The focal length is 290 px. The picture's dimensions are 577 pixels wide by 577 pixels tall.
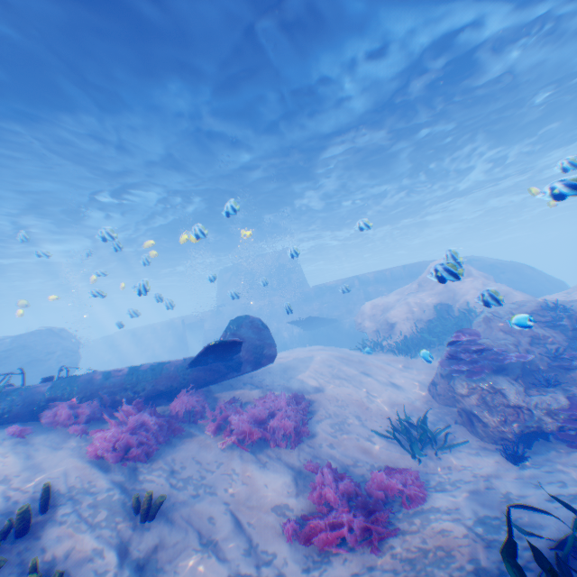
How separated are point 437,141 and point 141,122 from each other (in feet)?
51.5

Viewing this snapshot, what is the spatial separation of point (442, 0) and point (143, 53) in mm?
9235

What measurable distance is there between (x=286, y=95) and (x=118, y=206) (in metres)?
13.0

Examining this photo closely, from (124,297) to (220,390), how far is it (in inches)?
2099

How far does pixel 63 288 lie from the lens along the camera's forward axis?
3841 cm

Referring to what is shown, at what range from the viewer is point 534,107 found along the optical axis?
15.2 metres

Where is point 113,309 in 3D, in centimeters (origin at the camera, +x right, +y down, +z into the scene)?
(-4266, 515, 7019)

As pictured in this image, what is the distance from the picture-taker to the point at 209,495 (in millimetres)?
5789

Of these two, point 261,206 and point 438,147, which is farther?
point 261,206

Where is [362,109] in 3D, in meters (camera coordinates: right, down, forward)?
(3.37, -8.11, 13.08)

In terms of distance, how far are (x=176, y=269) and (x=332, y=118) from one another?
30.7m

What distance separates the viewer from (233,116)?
12.2 metres

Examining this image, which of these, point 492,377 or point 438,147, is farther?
point 438,147

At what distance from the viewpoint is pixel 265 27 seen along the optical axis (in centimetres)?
868

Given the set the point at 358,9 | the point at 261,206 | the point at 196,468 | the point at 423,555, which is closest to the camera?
the point at 423,555

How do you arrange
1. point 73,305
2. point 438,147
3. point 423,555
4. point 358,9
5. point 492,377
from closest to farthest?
point 423,555 → point 492,377 → point 358,9 → point 438,147 → point 73,305

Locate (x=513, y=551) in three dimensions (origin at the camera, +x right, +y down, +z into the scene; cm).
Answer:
(223, 261, 286)

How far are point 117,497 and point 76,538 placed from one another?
2.65 ft

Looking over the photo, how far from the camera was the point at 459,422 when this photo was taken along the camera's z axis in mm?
8664

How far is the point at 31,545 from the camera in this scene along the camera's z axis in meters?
4.23

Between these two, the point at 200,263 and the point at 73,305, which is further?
the point at 73,305

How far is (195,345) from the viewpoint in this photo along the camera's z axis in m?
35.9

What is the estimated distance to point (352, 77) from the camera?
1116 centimetres
